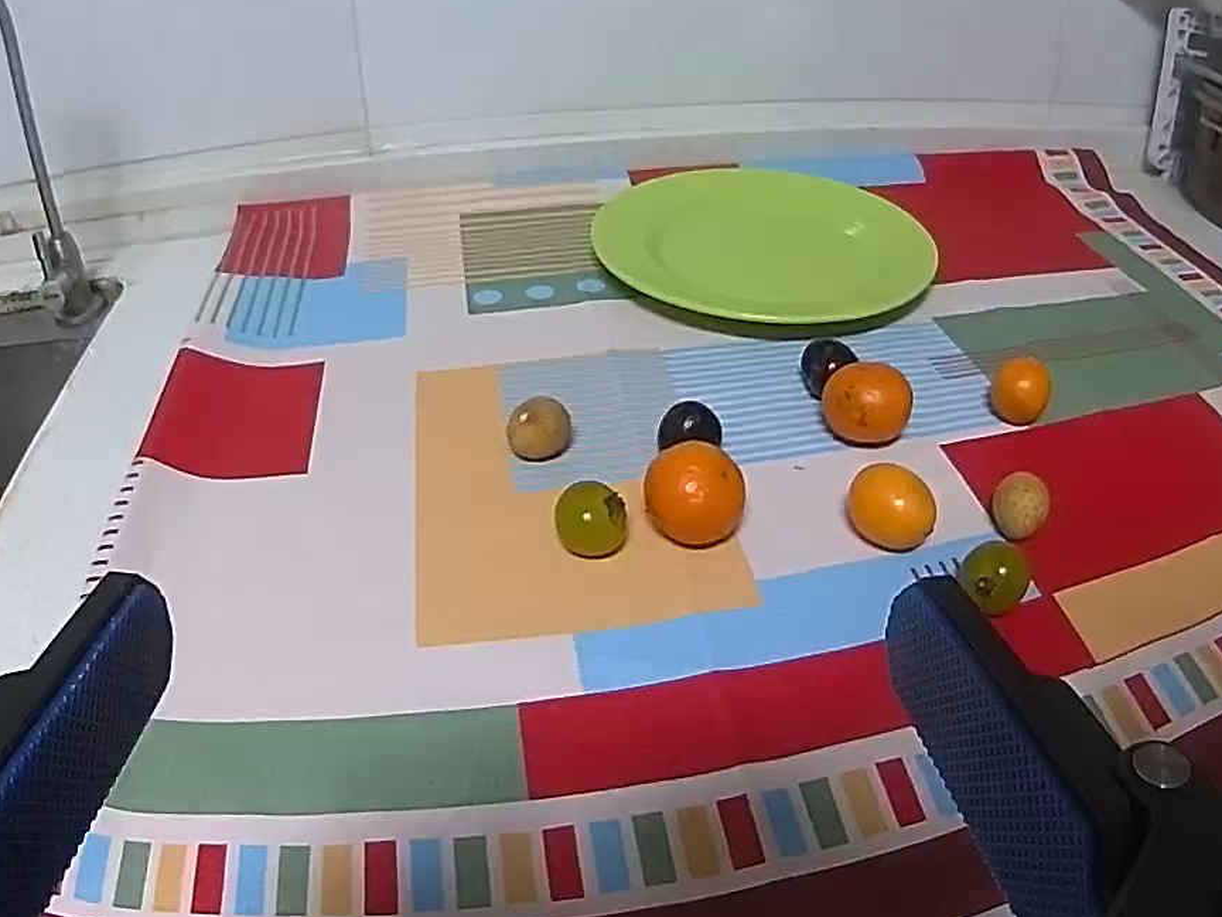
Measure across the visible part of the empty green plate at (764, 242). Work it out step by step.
True span ≈ 21.6 cm
Edge pixels: (590, 226), (938, 269)
Apparent span = √((938 − 590)² + (269 − 226)²) = 351 px
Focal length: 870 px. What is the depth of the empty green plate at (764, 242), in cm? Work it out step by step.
Depth = focal length × true span / apparent span = 870 × 21.6 / 351 = 53.5 cm
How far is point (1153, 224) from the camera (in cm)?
56.5
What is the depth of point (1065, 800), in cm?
6.0
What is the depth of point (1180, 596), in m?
0.267
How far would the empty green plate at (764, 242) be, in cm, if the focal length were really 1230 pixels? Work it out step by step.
Depth = focal length × true span / apparent span = 1230 × 21.6 / 351 = 75.7 cm
